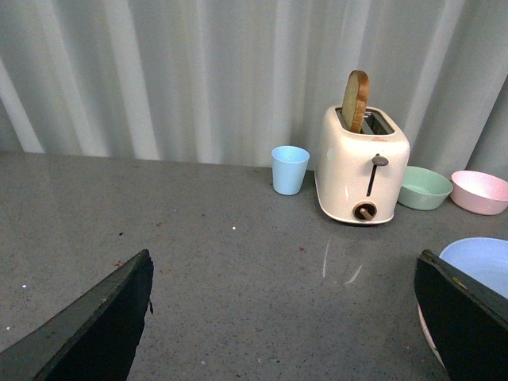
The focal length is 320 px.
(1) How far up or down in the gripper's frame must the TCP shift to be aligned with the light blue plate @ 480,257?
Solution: Down: 0.219 m
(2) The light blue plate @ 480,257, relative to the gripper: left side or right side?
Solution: Right
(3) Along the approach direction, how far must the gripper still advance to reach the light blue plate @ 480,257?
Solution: 0.251 m
